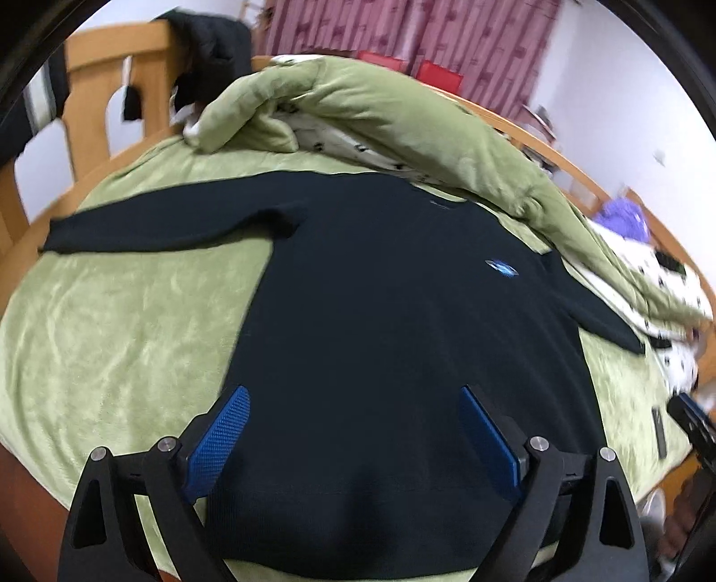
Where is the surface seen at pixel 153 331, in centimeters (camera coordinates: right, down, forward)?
(-20.6, 2.0, 22.9)

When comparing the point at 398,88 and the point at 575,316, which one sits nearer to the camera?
the point at 575,316

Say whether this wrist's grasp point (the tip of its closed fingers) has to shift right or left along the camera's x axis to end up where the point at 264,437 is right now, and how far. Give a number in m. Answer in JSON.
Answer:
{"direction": "left", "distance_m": 0.071}

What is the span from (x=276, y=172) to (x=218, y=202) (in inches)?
6.56

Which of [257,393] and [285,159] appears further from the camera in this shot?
[285,159]

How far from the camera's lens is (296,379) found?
0.775 ft

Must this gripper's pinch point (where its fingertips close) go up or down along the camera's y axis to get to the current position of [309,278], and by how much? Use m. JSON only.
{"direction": "up", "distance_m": 0.075}

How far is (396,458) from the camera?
20.8cm

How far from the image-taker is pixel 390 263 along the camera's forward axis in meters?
0.374

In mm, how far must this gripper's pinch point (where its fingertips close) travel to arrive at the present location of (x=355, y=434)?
110

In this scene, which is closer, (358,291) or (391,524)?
(391,524)

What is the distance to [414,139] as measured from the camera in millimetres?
524

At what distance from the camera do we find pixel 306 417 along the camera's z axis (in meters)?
0.217

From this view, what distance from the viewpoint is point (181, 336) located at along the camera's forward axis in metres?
0.235

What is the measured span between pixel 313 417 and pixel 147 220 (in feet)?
1.255

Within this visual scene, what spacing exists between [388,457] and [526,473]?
167 millimetres

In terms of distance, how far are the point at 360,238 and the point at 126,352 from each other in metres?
0.336

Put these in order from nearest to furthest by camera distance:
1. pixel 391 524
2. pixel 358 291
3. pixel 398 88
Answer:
pixel 391 524 → pixel 358 291 → pixel 398 88

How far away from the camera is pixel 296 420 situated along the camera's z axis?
0.212 meters

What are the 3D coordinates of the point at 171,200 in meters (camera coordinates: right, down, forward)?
(-0.308, -0.188, 0.362)

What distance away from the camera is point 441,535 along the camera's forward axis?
16.7cm

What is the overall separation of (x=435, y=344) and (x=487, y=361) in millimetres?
75

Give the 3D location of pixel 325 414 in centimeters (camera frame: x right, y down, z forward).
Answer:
(-2.4, 8.7, 22.2)

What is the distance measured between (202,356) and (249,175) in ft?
1.339

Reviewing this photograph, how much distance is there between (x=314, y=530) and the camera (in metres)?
0.157

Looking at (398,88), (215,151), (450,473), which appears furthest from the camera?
(215,151)

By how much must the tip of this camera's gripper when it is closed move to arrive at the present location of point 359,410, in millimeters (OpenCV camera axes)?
(5, 51, 101)
